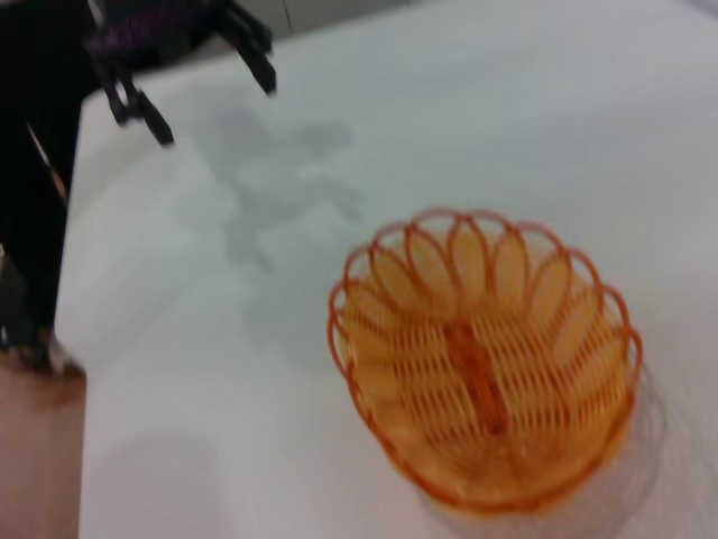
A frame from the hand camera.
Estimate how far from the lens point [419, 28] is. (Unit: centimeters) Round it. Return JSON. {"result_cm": 73}
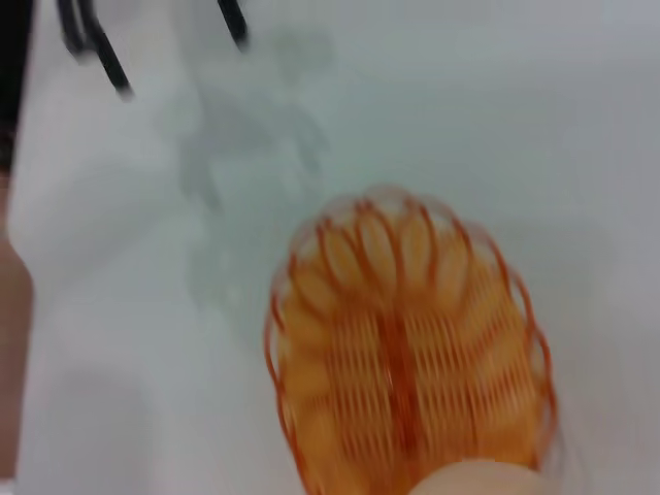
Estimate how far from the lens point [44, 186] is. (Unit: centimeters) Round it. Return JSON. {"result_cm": 44}
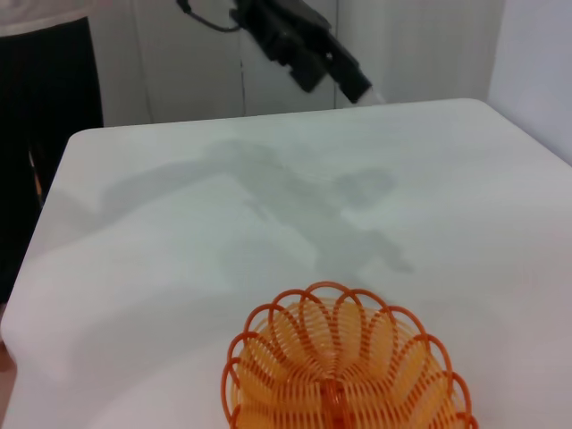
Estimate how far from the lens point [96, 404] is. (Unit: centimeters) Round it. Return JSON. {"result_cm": 37}
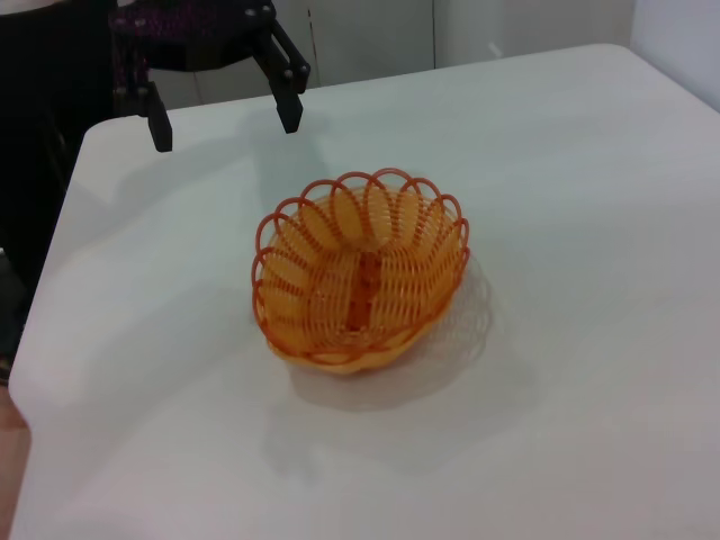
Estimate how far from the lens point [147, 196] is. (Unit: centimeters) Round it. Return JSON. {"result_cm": 59}
